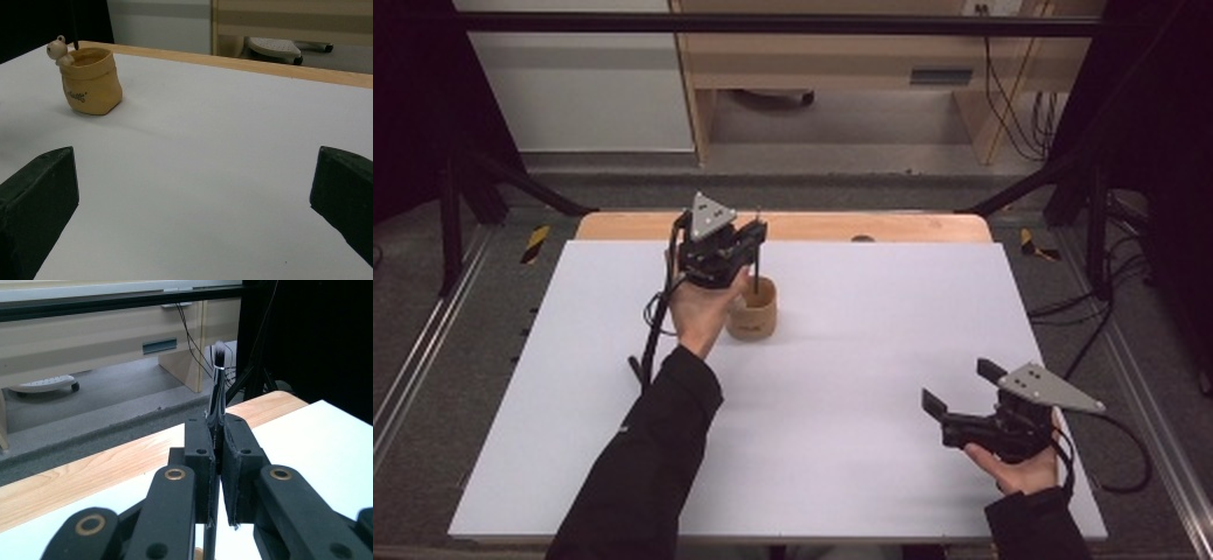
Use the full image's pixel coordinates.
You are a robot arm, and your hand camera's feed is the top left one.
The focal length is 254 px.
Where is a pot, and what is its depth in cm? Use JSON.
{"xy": [90, 82], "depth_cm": 33.6}
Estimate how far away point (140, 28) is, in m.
1.624
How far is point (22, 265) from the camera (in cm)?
6.3
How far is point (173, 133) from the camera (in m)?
0.320
